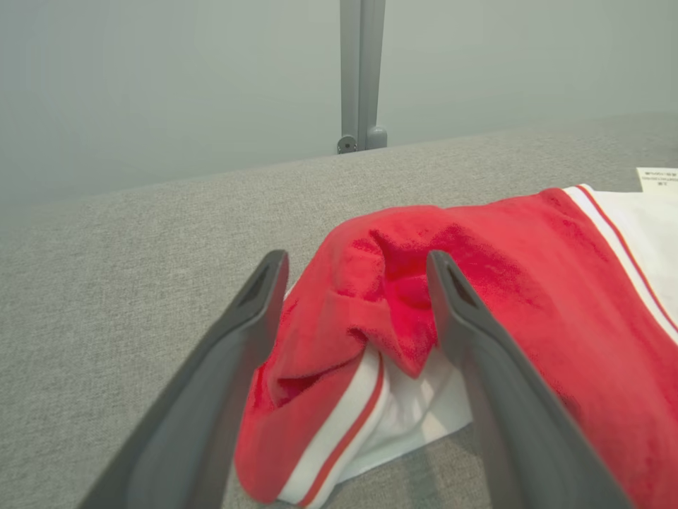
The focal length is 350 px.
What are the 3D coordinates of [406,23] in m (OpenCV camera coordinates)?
(0.100, -0.343, 0.494)

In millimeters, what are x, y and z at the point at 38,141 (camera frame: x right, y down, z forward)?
(-404, -152, 453)

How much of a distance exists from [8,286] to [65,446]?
0.386 feet

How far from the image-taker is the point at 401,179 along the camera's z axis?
292 mm

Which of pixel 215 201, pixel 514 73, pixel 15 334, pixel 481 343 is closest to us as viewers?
pixel 481 343

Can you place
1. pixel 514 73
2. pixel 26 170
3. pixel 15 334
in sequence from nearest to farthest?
1. pixel 15 334
2. pixel 26 170
3. pixel 514 73

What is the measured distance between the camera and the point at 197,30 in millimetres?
424

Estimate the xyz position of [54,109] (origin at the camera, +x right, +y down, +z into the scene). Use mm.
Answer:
(-368, -187, 433)

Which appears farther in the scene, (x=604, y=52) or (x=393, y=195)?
(x=604, y=52)

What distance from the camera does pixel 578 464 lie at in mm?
54

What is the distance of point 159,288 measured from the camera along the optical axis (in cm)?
20.3

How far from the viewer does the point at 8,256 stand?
0.725ft

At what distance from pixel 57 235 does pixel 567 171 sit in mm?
424

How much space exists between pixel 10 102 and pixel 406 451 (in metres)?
0.58

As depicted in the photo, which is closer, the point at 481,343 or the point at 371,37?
the point at 481,343

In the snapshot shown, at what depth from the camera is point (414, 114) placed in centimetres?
60.0

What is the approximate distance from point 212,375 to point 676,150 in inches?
20.48

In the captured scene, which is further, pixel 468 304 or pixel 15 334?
pixel 15 334

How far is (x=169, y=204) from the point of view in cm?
26.0

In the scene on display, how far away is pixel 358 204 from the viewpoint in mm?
264

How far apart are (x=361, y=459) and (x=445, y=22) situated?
1.947 feet

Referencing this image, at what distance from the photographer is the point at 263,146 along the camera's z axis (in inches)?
21.77

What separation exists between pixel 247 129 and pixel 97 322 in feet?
1.35
